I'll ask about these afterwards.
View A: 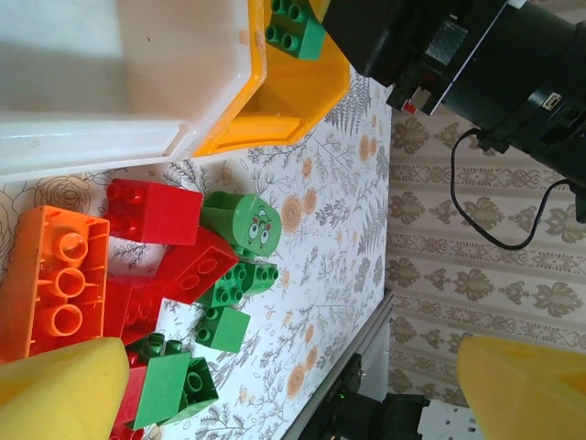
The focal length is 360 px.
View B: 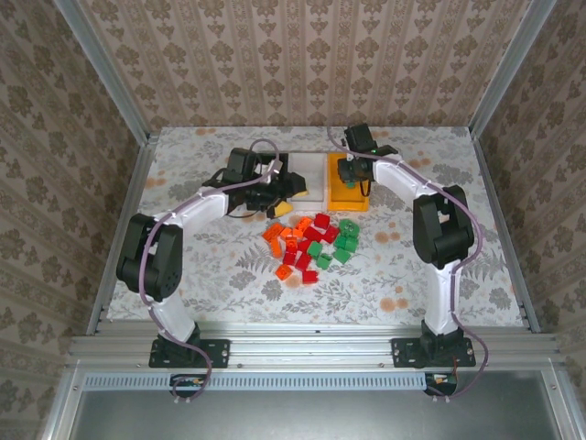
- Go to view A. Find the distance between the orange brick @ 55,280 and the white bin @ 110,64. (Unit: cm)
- 11.3 cm
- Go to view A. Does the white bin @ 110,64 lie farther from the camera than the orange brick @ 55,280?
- Yes
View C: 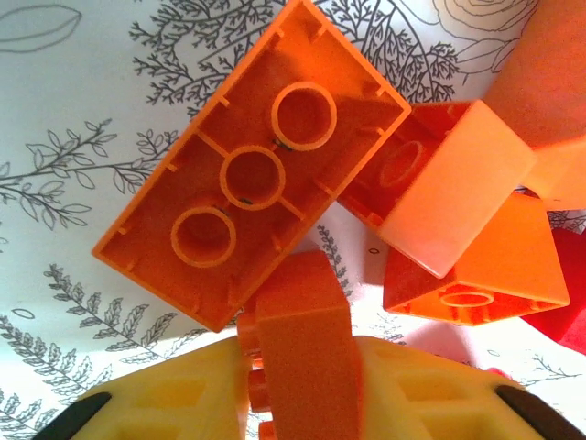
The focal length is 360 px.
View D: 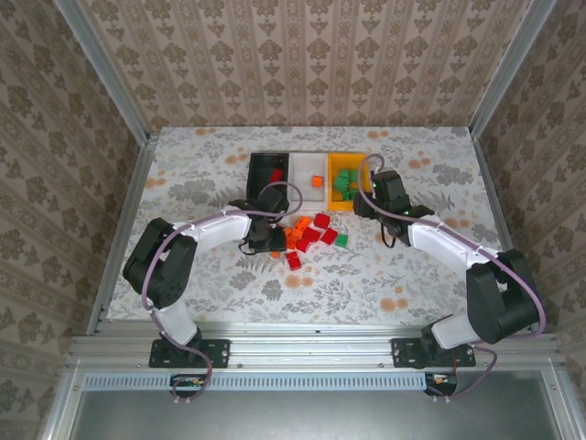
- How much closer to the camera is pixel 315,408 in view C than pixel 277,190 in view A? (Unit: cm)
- 26.6 cm
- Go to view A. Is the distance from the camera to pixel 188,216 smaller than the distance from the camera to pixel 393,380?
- Yes
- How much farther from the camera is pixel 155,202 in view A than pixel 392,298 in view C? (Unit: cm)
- 8.4 cm
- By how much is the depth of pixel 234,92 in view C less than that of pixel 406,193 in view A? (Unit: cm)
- 63.0 cm
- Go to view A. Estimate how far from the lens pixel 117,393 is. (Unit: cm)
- 9.0 cm
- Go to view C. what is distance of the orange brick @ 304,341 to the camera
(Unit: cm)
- 7.3 cm
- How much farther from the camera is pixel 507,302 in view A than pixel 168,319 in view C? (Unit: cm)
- 55.2 cm
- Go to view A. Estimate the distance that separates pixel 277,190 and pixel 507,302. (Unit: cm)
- 54.5 cm
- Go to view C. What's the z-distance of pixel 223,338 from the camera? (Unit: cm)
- 10.5 cm
